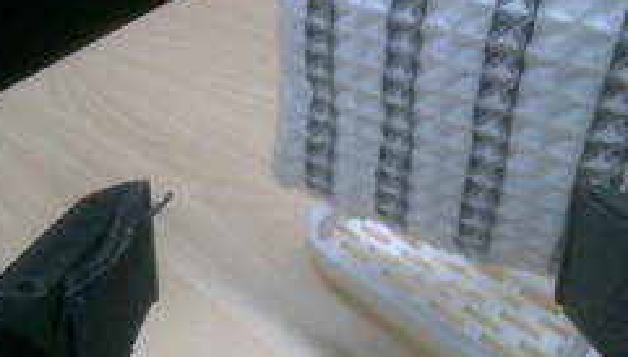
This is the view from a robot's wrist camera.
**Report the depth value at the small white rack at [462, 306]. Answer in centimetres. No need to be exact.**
Roughly 30 cm from the viewpoint.

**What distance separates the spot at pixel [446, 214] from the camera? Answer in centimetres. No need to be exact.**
22 cm or so.

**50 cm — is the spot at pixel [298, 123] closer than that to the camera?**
yes

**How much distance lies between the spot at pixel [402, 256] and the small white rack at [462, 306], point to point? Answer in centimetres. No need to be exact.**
4 cm

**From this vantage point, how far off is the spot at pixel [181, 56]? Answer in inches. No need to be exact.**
21 in from the camera.

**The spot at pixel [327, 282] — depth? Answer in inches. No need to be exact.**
13 in or so.

